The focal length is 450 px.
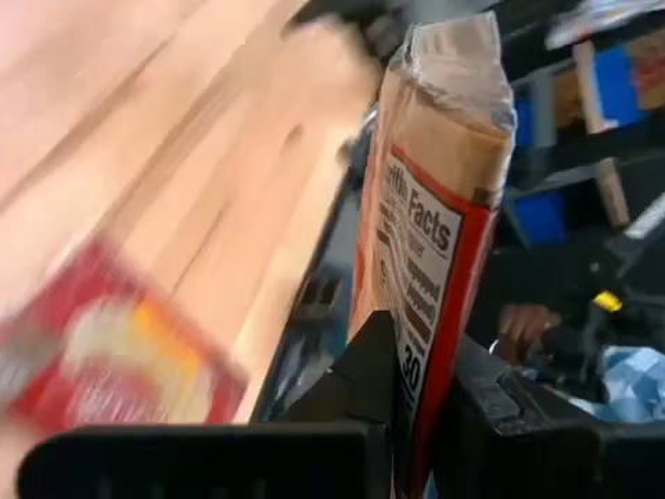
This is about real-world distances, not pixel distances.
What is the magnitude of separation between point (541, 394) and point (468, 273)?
2.0cm

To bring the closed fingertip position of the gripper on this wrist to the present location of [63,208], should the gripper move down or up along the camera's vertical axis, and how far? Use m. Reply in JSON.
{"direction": "up", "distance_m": 0.046}

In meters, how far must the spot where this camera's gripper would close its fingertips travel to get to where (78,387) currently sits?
0.234

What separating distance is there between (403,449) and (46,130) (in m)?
0.309

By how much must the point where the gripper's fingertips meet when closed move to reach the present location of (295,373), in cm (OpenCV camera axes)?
(-5.0, 9.4, 30.5)

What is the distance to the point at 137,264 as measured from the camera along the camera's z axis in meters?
0.325

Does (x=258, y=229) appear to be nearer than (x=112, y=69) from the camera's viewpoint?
No

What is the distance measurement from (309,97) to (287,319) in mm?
268

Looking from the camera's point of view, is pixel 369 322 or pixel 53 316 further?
pixel 53 316

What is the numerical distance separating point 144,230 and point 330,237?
0.226 m

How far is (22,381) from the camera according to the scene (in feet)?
0.806

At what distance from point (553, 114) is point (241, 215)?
3.555 m

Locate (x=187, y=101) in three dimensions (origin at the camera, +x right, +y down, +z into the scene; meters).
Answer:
(-0.122, -0.125, 0.389)

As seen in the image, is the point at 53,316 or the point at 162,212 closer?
the point at 53,316

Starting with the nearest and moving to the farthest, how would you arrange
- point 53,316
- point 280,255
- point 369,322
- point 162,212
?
point 369,322 < point 53,316 < point 162,212 < point 280,255

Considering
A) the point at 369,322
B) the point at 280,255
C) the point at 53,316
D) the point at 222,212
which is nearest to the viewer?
the point at 369,322

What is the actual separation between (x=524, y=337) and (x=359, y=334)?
0.668 meters

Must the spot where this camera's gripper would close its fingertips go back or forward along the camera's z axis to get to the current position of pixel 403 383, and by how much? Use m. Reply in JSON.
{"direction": "back", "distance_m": 0.027}

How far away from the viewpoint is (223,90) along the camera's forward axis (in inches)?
16.77

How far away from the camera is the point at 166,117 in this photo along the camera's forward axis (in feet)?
1.210

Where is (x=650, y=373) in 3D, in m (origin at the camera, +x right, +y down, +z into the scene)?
(0.460, 0.179, 0.615)

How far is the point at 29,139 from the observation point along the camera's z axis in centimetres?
28.5

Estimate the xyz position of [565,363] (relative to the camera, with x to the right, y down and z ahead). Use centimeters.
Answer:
(33.3, 16.3, 61.6)

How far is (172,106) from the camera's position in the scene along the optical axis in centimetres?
37.6

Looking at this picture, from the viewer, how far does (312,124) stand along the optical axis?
532 mm

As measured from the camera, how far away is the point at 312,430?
0.035 meters

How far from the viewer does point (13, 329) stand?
249 millimetres
